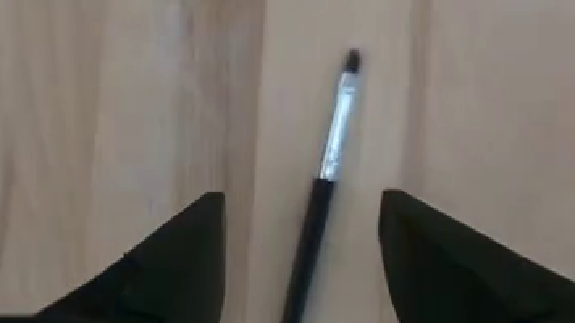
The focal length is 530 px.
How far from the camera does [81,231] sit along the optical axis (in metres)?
0.139

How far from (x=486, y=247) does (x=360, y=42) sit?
3.01 inches

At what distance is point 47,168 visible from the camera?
0.138m

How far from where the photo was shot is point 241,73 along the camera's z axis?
0.140 metres

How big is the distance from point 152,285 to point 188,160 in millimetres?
76

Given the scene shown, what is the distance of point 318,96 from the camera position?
0.461 ft

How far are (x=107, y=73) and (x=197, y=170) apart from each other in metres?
0.037

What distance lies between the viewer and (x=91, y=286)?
65 mm

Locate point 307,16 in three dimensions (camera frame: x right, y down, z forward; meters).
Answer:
(0.005, -0.040, 0.140)

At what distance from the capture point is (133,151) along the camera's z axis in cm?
13.9

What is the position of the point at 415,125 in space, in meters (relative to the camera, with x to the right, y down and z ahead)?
(0.034, -0.010, 0.142)

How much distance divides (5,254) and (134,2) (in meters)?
0.077

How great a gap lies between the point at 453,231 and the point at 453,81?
0.222 feet

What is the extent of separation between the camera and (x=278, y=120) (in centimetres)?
14.0

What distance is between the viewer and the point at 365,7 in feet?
0.462

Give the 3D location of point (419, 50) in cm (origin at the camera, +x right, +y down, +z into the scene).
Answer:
(3.5, -3.0, 14.2)

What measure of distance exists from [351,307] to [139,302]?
3.52 inches

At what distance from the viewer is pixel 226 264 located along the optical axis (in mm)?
140
